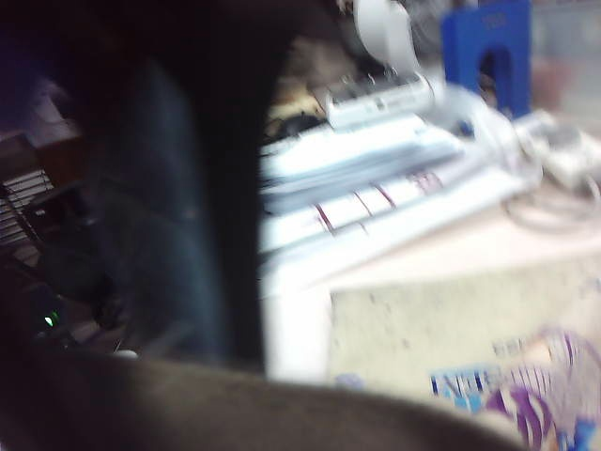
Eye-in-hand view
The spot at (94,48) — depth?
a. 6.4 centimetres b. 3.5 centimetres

a

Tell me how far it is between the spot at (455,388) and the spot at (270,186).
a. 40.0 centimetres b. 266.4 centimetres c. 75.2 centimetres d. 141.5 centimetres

a

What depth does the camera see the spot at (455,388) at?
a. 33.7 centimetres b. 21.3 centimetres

a

